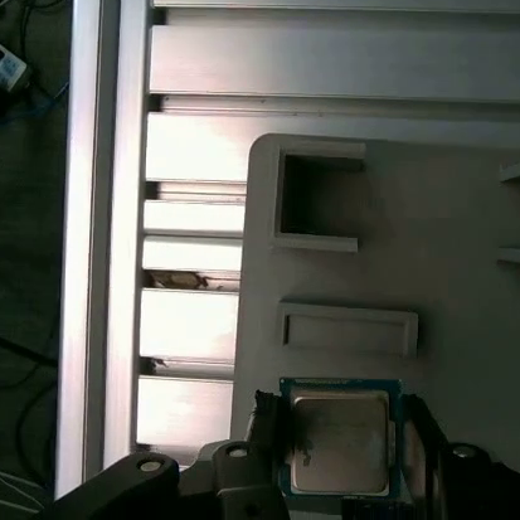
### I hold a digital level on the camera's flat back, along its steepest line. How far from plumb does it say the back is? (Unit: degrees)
81 deg.

